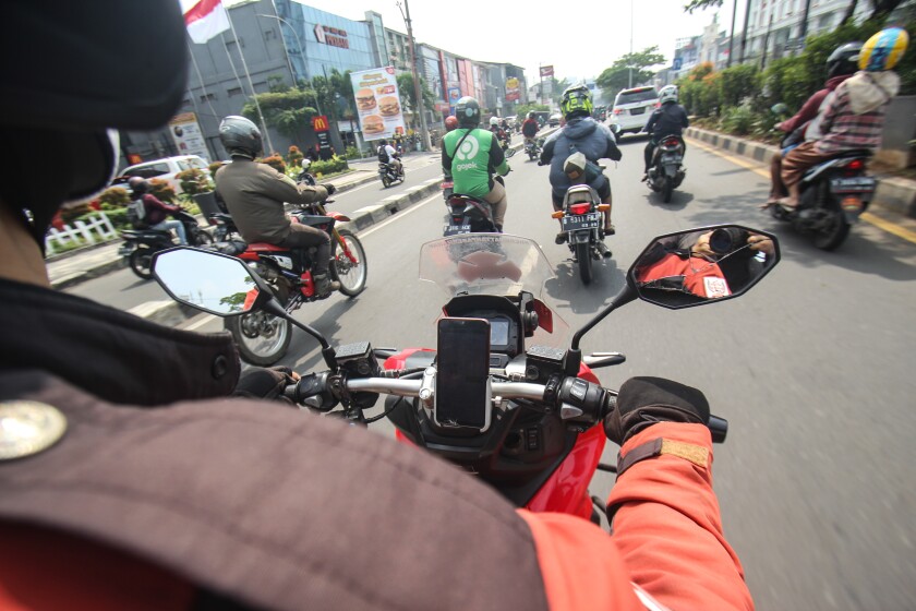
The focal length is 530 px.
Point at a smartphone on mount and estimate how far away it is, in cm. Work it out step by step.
Position in the image: (462, 373)
Endpoints: (462, 426), (463, 319)
Size in the image = √((463 − 462)² + (426 − 319)²) = 107 px
Actual size ≈ 14.0 cm
Distance from the camera = focal length × actual size / size in the image = 530 × 14.0 / 107 = 69.3 cm
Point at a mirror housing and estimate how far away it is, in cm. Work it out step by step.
Position in the image: (702, 265)
Endpoints: (627, 282), (779, 248)
Size in the image = √((779 − 627)² + (282 − 248)²) = 156 px
Actual size ≈ 20.9 cm
Distance from the camera = focal length × actual size / size in the image = 530 × 20.9 / 156 = 71.0 cm
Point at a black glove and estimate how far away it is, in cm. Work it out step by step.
Position in the image: (653, 407)
Endpoints: (604, 417), (704, 396)
Size in the image = √((704 − 604)² + (417 − 396)²) = 102 px
Actual size ≈ 13.3 cm
Distance from the camera = focal length × actual size / size in the image = 530 × 13.3 / 102 = 69.1 cm
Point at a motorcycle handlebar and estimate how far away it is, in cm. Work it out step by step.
Position in the image: (510, 393)
Endpoints: (298, 383), (726, 422)
Size in the image = √((726 − 298)² + (422 − 383)²) = 430 px
Actual size ≈ 56.8 cm
Distance from the camera = focal length × actual size / size in the image = 530 × 56.8 / 430 = 70.0 cm
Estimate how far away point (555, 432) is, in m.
0.770
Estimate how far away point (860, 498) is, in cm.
100.8
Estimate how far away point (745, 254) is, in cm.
71.2
